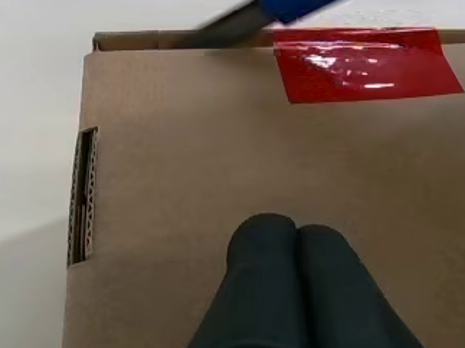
length of the red tape (m) = 0.044
depth of the red tape (m) = 0.144
